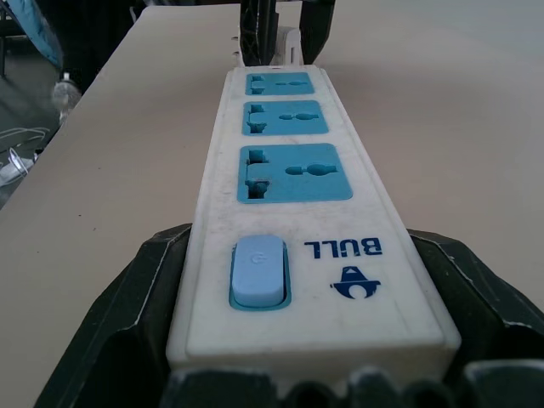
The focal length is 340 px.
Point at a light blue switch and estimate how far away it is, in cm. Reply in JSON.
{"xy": [257, 284], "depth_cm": 6.6}
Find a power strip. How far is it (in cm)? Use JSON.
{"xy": [307, 284], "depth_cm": 6.9}
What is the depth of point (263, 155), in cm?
11.1
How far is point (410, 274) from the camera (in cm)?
7.0
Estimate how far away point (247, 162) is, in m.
0.109
